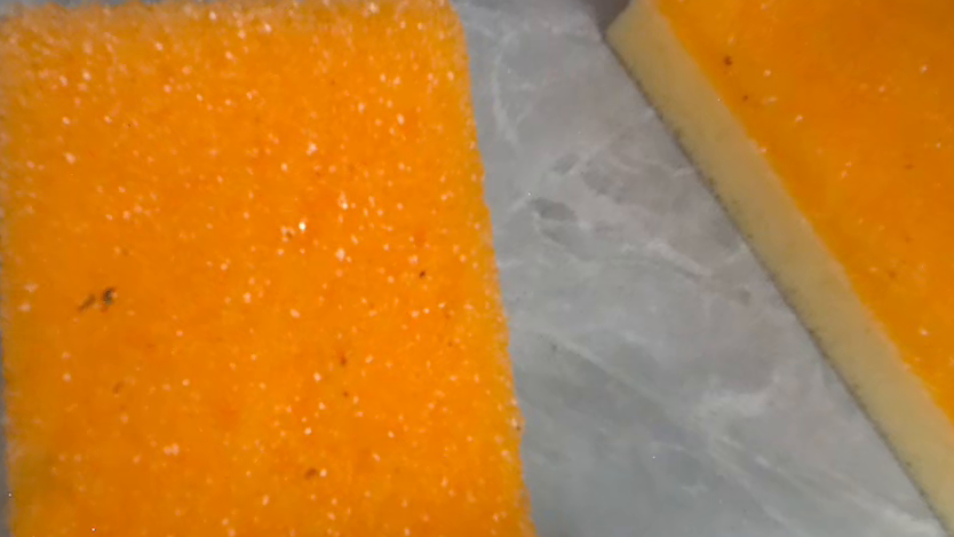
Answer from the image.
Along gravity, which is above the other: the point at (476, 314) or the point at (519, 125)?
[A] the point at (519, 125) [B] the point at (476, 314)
[B]

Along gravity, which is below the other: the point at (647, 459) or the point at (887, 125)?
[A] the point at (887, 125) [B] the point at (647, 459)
[B]

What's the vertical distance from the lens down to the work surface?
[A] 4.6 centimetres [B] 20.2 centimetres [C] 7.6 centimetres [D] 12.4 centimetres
[D]

